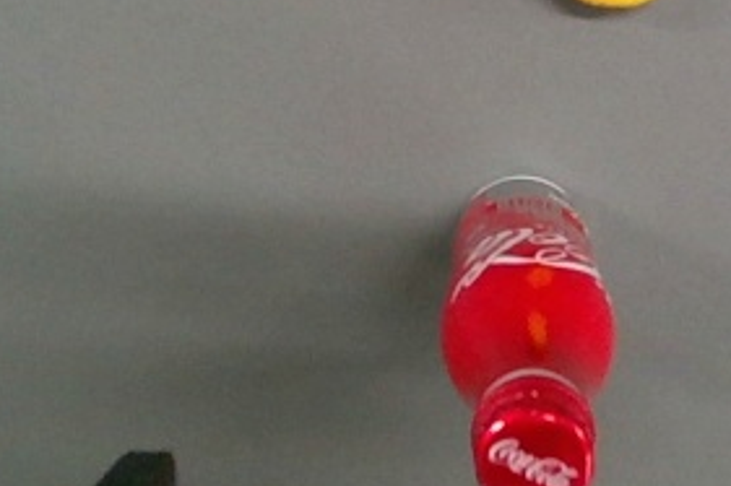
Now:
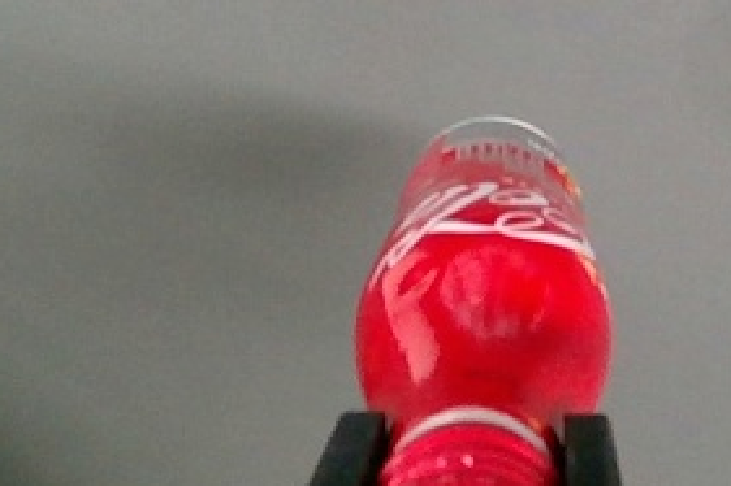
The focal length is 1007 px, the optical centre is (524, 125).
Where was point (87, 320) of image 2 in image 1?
out of view
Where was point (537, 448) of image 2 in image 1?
moved
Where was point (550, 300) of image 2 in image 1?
moved
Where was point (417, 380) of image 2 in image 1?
moved
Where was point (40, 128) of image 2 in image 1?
out of view
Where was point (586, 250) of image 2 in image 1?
moved
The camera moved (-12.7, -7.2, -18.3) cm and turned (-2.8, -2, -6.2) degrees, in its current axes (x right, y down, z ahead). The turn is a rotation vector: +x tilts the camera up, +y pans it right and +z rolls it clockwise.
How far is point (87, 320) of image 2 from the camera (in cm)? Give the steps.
Same point in image 1: out of view, so can't triangulate
Depth ~ 59.3 cm
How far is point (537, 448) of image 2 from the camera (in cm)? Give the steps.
Same point in image 1: it moved, so can't triangulate
Depth ~ 13.8 cm
